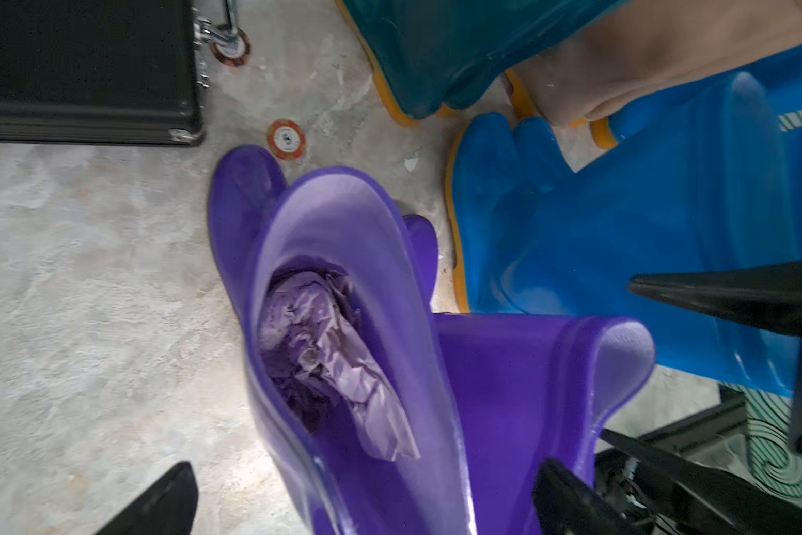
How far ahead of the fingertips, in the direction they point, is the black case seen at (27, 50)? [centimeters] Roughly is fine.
23 centimeters.
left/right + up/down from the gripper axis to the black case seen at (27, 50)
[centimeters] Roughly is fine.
Shift 24 centimeters left and 11 centimeters up.
